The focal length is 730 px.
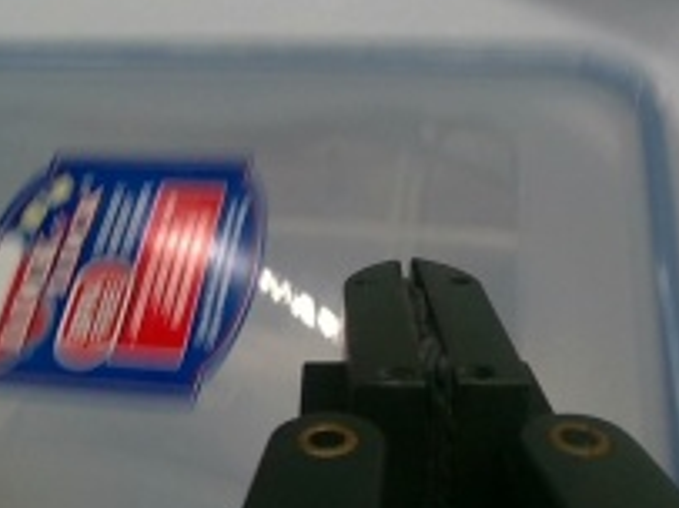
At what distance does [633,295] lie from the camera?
197mm

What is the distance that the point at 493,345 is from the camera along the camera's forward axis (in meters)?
0.09

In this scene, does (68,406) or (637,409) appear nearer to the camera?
(637,409)

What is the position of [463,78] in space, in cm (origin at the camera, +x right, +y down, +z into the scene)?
(4.2, -5.9, 24.8)

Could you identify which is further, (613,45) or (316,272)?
(613,45)

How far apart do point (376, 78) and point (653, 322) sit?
12.3 centimetres

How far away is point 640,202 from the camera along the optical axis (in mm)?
212

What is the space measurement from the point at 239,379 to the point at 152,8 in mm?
168

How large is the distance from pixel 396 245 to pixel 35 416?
11.4 centimetres

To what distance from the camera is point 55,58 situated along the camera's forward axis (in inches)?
11.16

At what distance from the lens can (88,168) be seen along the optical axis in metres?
0.25

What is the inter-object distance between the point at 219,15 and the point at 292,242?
0.374ft

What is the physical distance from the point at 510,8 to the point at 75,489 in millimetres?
213

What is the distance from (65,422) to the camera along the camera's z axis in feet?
0.66

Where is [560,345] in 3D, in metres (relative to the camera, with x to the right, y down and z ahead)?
(0.059, 0.025, 0.192)

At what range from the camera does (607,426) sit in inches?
2.95

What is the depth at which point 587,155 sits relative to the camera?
22.4 centimetres

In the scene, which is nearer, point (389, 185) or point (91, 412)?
point (91, 412)

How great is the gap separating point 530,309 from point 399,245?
4.2 centimetres

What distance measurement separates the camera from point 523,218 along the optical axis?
214 millimetres

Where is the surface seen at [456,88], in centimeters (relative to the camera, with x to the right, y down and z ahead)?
(3.9, -5.5, 24.6)

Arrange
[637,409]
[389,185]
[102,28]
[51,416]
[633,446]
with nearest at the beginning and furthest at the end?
[633,446] → [637,409] → [51,416] → [389,185] → [102,28]

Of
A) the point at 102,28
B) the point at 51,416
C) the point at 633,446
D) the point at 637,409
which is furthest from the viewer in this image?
the point at 102,28
